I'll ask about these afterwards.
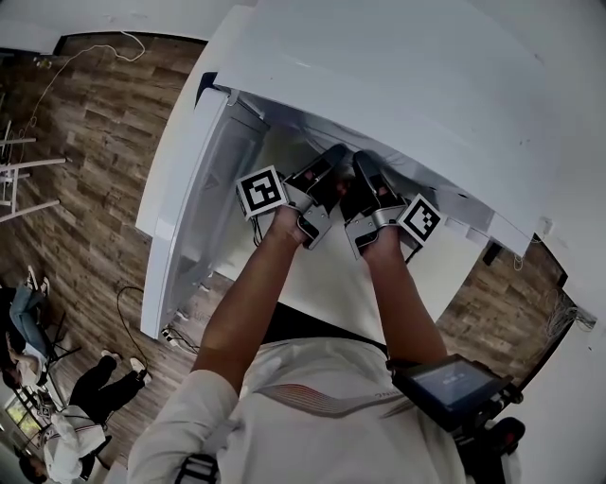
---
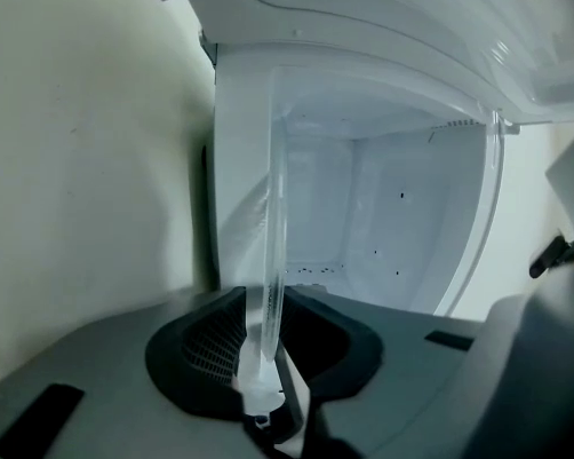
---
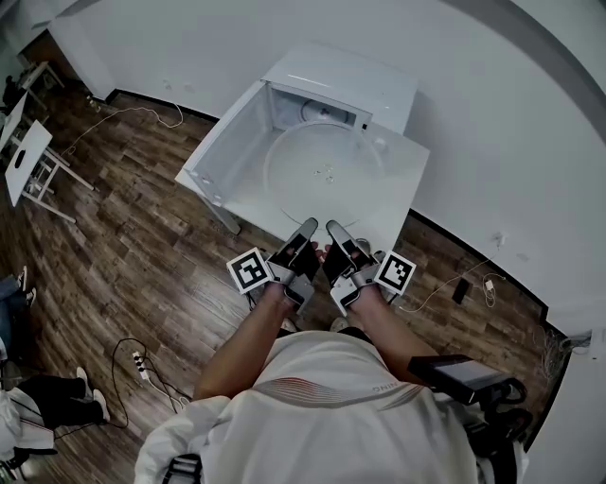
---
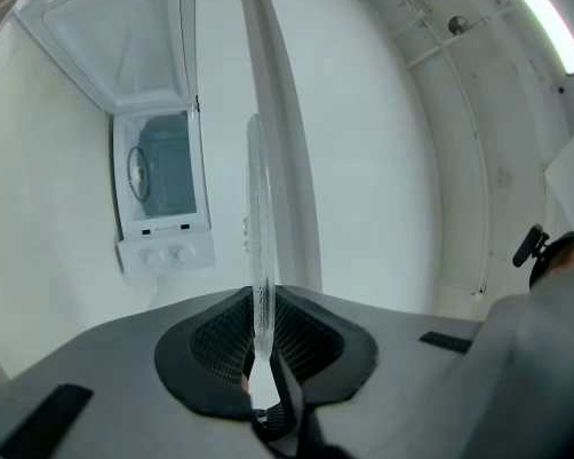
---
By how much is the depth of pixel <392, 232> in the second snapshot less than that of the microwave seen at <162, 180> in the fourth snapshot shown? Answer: 28.6 centimetres
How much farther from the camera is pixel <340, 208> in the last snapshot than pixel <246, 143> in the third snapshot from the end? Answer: 78.8 centimetres
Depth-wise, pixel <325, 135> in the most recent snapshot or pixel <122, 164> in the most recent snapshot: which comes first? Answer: pixel <122, 164> in the most recent snapshot
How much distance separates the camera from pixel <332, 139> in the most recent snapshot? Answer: approx. 81.8 centimetres
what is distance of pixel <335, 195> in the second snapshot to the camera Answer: approx. 35.1 centimetres
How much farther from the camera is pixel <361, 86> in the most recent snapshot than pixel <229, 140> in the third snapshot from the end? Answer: 83.3 centimetres
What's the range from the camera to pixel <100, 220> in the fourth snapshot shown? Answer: approx. 26.2 centimetres
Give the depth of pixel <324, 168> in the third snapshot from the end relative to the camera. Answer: approx. 32.8 centimetres
